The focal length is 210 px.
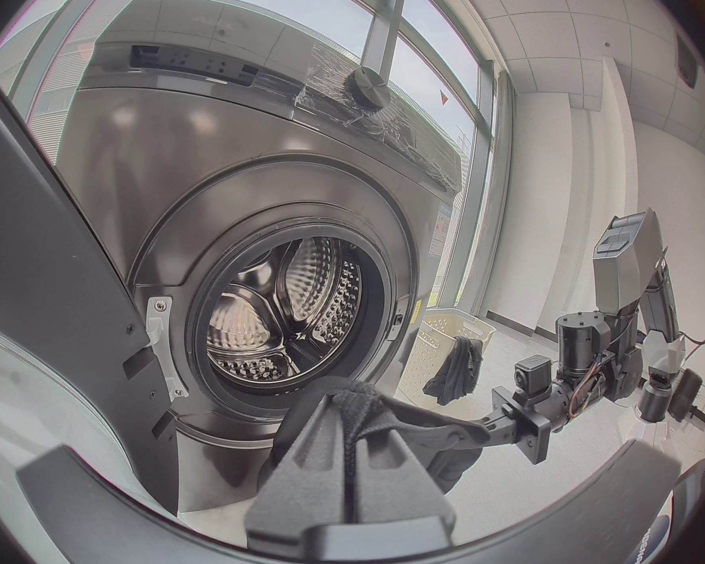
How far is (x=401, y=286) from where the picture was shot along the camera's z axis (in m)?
0.39

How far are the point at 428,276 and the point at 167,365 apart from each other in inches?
17.78

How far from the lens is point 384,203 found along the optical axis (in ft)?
0.94

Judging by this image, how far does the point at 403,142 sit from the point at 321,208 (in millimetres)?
156

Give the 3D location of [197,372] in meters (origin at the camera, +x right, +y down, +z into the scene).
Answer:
(-0.176, 0.104, 0.191)

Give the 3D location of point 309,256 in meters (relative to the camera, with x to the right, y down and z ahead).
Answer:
(-0.122, -0.072, 0.577)

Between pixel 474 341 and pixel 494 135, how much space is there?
2.28m

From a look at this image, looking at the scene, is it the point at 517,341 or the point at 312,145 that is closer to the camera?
the point at 312,145

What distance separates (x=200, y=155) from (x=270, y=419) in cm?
35.7

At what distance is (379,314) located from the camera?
1.245 feet

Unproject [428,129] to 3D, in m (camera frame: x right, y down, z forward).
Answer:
(0.133, -0.261, 0.297)

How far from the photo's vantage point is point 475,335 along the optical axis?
0.90 meters

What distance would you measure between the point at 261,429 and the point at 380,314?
285 millimetres

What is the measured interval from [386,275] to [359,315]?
11.8 cm

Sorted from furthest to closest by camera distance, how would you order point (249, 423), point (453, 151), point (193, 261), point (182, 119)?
point (453, 151) → point (249, 423) → point (193, 261) → point (182, 119)

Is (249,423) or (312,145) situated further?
(249,423)

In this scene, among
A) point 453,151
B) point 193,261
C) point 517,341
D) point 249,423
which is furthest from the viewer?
point 517,341

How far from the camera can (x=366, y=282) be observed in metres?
0.37

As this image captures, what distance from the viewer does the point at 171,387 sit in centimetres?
16.7

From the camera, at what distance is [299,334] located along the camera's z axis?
0.62 m

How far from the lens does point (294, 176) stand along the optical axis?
19.7cm

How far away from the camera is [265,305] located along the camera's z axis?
52.1 cm

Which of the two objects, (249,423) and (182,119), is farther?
(249,423)
